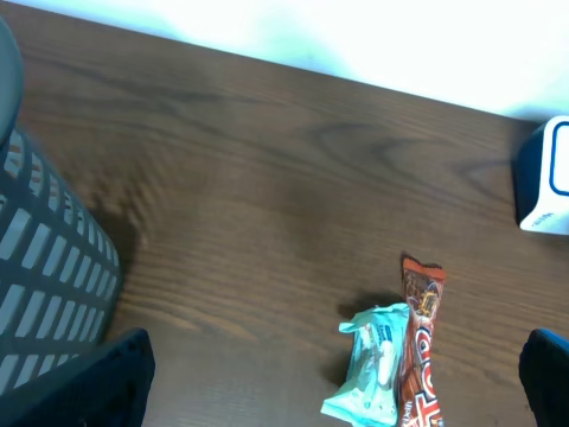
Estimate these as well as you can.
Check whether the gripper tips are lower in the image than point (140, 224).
yes
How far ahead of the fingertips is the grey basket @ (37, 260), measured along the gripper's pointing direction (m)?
0.119 m
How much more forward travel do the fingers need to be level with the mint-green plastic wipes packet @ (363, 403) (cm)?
16.6 cm
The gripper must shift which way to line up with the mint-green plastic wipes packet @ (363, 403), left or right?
right
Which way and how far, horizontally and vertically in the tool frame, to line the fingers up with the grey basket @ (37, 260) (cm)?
left by 17.6 cm, then down by 5.2 cm
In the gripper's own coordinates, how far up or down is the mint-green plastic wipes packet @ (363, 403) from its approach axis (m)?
down by 0.235 m
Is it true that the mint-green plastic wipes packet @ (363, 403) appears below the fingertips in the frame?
yes
